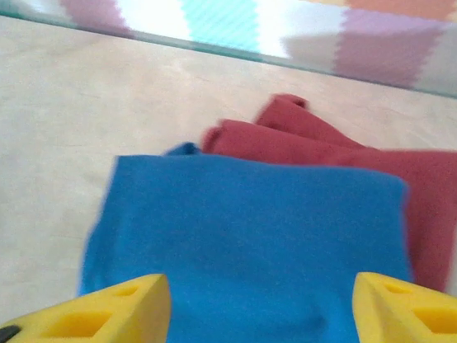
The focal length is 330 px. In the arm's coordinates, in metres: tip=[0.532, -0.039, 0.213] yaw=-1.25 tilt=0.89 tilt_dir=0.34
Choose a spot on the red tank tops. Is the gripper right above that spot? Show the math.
Red tank tops: pixel (425, 194)
Going straight down, the gripper lands at: (265, 304)
Error right in the image ~ 0.112 m
Error up in the image ~ 0.069 m
Image right, in the arm's axes = (cos(yaw), sin(yaw)) = (cos(-1.25), sin(-1.25)) = (0.315, -0.949)
Image up, in the arm's axes = (-sin(yaw), cos(yaw)) = (0.949, 0.315)
Move = error right * image right + error up * image up = 0.112 * (0.315, -0.949) + 0.069 * (0.949, 0.315) = (0.101, -0.085) m
New position = tip + move = (0.532, -0.039) + (0.101, -0.085) = (0.633, -0.124) m
Distance to move = sqrt(0.101**2 + (-0.085)**2) = 0.132 m
Lined up (within 0.02 m)? 0.132 >= 0.02, so no
